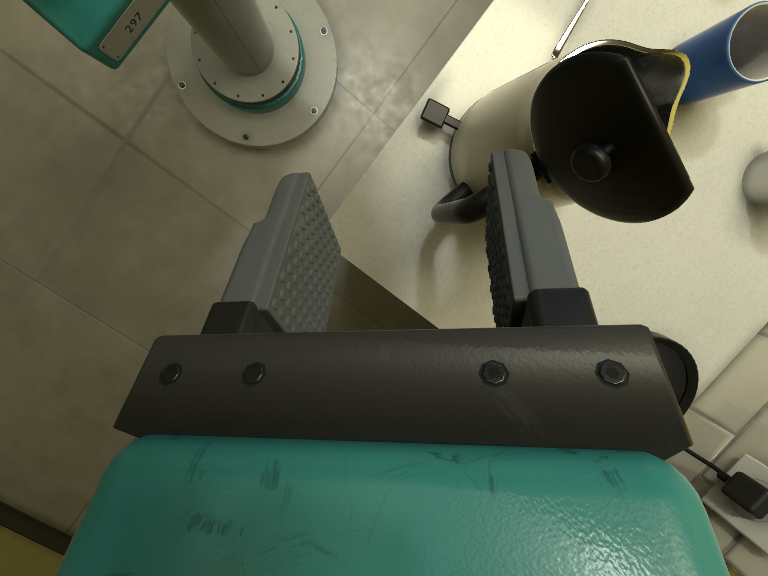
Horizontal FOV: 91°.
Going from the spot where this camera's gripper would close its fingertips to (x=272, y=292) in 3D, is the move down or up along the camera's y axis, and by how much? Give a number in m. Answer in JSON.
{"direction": "down", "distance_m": 0.028}

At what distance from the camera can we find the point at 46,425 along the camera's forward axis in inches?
56.67

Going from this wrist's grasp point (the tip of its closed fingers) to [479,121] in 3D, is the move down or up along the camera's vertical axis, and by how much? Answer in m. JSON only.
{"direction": "up", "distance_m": 0.149}

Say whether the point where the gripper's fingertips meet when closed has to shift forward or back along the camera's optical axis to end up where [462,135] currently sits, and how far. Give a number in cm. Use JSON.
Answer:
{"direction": "forward", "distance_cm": 30.9}

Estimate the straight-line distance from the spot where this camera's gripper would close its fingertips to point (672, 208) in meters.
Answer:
0.19

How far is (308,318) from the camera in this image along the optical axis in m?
0.11

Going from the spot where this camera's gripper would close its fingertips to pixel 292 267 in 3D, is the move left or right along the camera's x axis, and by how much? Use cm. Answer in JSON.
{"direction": "left", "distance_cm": 3.2}

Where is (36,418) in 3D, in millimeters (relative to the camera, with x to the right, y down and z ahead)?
(-1326, 498, 1431)

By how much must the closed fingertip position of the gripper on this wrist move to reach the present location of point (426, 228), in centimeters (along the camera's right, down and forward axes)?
(5.0, -5.3, 37.6)

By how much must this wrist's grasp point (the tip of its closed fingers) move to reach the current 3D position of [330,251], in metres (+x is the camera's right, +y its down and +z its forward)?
(-0.026, 0.014, 0.005)

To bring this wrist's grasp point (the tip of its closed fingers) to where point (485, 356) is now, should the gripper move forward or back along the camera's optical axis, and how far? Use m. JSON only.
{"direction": "back", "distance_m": 0.065}

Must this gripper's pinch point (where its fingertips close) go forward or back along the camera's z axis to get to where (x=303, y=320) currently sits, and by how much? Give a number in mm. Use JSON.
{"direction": "back", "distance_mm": 21}

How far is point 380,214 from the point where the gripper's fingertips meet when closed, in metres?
0.37

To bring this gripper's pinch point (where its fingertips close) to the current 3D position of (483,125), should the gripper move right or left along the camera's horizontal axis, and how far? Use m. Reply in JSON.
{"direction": "right", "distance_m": 0.095}

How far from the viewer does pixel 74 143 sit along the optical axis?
1259mm

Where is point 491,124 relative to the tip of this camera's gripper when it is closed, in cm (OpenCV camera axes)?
(9.8, -13.3, 23.9)

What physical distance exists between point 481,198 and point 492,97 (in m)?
0.15

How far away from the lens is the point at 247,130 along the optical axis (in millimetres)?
1254

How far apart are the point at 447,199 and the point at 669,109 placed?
214 millimetres

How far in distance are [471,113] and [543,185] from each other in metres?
0.16
